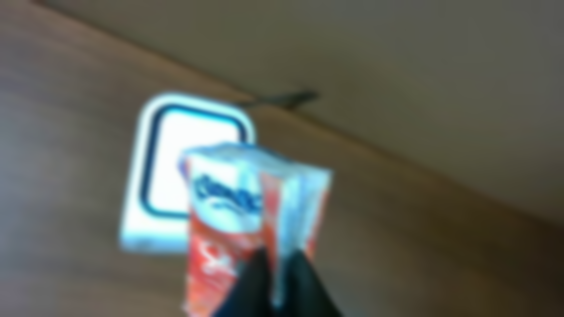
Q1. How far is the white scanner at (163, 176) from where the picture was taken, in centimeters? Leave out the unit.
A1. 21.1

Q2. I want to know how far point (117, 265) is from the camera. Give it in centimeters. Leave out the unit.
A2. 24.2

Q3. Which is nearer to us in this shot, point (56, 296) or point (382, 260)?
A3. point (56, 296)

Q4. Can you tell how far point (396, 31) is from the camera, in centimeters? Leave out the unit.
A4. 23.5

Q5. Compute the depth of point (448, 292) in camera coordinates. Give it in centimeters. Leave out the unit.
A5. 40.2

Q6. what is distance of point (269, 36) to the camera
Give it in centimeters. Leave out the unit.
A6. 26.6

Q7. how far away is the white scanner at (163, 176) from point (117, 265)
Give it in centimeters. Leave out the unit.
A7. 10.0

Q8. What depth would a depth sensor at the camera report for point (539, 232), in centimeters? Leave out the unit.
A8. 55.8

